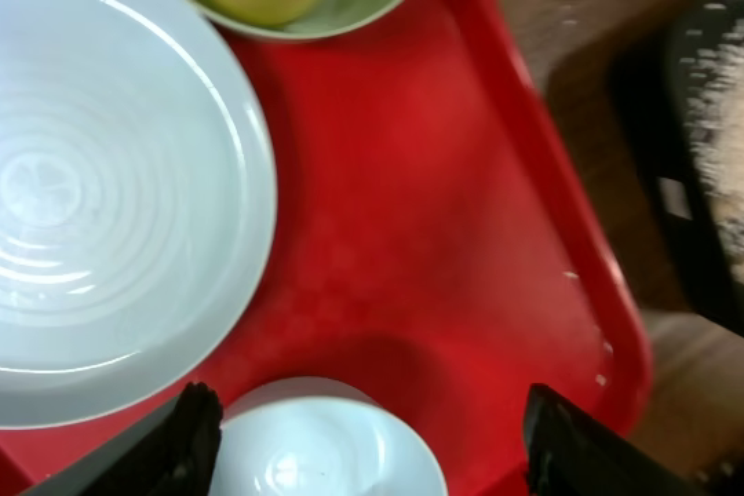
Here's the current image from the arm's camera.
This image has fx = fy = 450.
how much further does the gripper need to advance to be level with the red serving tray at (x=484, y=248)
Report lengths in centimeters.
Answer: roughly 13 cm
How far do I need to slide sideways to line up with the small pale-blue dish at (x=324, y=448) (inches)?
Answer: 1 in to the left
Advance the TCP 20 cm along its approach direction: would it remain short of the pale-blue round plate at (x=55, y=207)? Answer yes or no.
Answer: no
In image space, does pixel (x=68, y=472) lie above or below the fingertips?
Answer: below
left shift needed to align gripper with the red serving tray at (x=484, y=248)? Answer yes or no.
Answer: no
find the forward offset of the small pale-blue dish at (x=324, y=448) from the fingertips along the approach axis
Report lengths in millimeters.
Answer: roughly 84 mm
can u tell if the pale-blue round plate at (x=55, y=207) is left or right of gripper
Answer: left
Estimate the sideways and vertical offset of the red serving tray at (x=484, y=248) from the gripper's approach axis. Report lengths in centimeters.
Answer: 6 cm to the right, 3 cm down
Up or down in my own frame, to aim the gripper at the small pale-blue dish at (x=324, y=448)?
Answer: down
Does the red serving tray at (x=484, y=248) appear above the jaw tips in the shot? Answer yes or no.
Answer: yes
